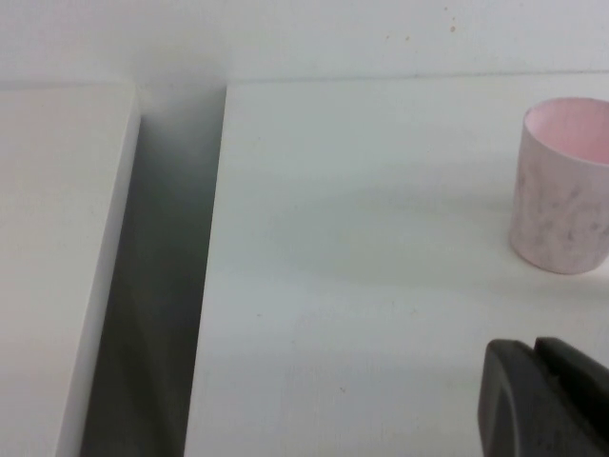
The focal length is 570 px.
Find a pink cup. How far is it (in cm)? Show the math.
Location: (559, 230)
Opposite edges: (559, 99), (559, 272)
Apparent size = 272 - 99 = 173 px
True size ≈ 10.3 cm
Distance from the camera = focal length * true size / apparent size = 570 * 10.3 / 173 = 33.9 cm
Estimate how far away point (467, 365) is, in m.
0.30
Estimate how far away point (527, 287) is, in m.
0.34
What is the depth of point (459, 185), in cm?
42.9
